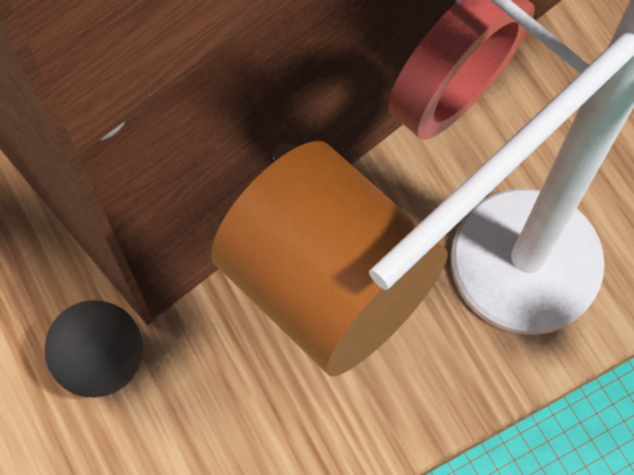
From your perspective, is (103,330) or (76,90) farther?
(103,330)

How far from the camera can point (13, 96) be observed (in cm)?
57.6

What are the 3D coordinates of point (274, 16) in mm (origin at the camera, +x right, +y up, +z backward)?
(-34, 176, -912)

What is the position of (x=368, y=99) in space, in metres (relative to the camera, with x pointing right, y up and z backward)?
(0.040, 0.107, -0.886)

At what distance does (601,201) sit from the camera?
86.3 centimetres

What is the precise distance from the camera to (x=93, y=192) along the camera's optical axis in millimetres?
606

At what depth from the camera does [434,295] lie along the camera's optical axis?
836 mm

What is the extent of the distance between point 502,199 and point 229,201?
0.665 feet

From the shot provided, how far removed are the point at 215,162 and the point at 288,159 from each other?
13.65 inches

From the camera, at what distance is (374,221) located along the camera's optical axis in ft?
1.69

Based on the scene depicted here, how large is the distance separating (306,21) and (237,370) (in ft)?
0.94

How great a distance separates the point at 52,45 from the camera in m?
0.58

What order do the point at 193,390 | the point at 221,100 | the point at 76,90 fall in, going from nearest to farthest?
the point at 76,90 → the point at 193,390 → the point at 221,100

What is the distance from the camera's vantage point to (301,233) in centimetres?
51.1

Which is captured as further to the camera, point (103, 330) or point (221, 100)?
point (221, 100)

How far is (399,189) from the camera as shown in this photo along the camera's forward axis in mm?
866

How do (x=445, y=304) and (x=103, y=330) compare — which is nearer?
(x=103, y=330)

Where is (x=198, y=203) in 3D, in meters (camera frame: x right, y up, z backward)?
(-0.088, 0.025, -0.855)

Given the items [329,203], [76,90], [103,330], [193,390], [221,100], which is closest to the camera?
[329,203]

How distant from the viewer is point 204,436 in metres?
0.80

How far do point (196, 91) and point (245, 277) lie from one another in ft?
1.26

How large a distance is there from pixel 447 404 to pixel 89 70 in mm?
370

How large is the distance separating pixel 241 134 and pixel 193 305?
139mm
